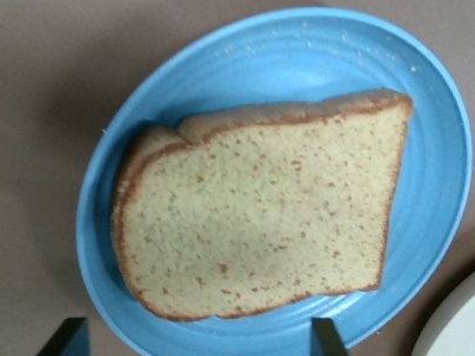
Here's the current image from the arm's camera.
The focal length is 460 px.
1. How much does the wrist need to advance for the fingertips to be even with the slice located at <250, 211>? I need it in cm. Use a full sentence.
The gripper's remaining advance to be level with the slice located at <250, 211> is 4.7 centimeters.
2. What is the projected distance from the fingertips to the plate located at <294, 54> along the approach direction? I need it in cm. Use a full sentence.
Counting only the direction the gripper points, the plate located at <294, 54> is ahead of the jaw tips by 5.0 centimeters.
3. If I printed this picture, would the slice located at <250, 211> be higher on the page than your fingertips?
Yes.
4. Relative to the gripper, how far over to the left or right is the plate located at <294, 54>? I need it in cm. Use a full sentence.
The lateral shift required before the jaws line up with the plate located at <294, 54> is 3.9 centimeters to the right.
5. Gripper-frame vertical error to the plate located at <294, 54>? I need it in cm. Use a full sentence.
The gripper's vertical error to the plate located at <294, 54>, expressed in its own frame, is 10.5 centimeters up.
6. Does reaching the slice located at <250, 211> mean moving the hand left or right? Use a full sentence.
To line up with the slice located at <250, 211>, the gripper must shift right.
